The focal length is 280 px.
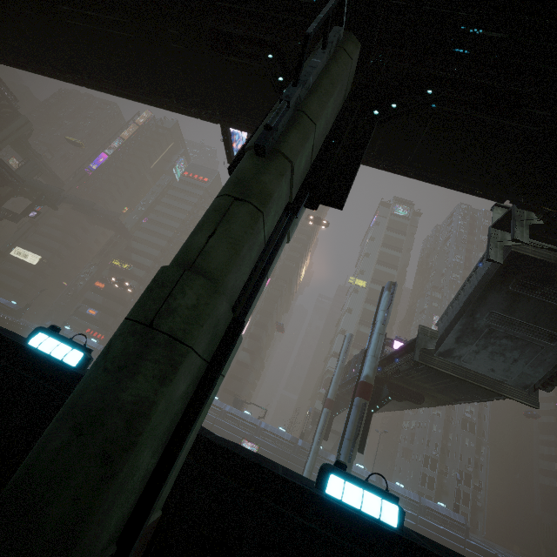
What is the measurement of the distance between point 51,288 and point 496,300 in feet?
297

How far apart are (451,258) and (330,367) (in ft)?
138

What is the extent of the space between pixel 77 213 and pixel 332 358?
255ft

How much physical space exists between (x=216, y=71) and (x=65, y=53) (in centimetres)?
667

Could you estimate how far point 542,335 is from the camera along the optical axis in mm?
11500

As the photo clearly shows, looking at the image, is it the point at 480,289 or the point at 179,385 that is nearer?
the point at 179,385

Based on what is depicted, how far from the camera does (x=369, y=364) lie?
18.8 meters

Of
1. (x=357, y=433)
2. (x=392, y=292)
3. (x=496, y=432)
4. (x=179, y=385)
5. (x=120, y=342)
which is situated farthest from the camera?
(x=496, y=432)

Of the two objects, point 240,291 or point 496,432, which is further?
point 496,432

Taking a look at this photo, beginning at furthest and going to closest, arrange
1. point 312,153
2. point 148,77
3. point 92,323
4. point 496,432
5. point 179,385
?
point 496,432 > point 92,323 > point 148,77 > point 312,153 > point 179,385

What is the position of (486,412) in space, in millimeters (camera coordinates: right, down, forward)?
(42217, 27057, 56406)

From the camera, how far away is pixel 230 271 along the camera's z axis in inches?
120

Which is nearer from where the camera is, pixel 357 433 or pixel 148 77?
pixel 148 77

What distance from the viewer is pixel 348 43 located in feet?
16.5

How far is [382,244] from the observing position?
76438mm

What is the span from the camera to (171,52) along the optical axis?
8945 mm

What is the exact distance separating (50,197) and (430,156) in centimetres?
6368

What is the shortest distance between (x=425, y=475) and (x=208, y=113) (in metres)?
64.8

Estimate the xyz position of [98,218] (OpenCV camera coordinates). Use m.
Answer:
(-42.83, -14.21, 66.38)

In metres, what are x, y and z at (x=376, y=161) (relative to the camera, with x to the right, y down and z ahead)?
(3.27, -3.91, 9.30)

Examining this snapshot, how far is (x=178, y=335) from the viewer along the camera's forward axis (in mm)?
2586

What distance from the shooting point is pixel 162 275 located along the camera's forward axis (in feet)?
9.43

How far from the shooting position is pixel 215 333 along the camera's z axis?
3150 millimetres
